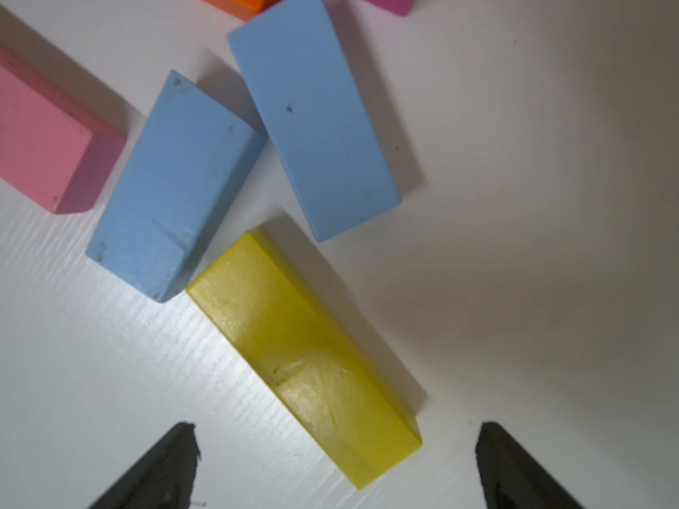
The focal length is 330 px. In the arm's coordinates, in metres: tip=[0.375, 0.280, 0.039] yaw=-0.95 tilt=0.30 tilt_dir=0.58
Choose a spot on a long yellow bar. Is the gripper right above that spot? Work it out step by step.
Long yellow bar: at (304, 361)
Spot straight below the gripper: (331, 409)
Error right in the image ≈ -0.009 m
Error up in the image ≈ 0.016 m
Image right, in the arm's axes = (cos(yaw), sin(yaw)) = (cos(-0.95), sin(-0.95)) = (0.582, -0.813)
Image up, in the arm's axes = (-sin(yaw), cos(yaw)) = (0.813, 0.582)
Move = error right × image right + error up × image up = -0.009 × (0.582, -0.813) + 0.016 × (0.813, 0.582) = (0.008, 0.017) m
New position = tip + move = (0.375, 0.280) + (0.008, 0.017) = (0.383, 0.297) m
Length of the move = √(0.008² + 0.017²) = 0.019 m
Lined up (within 0.02 m)? 0.019 < 0.02, so yes
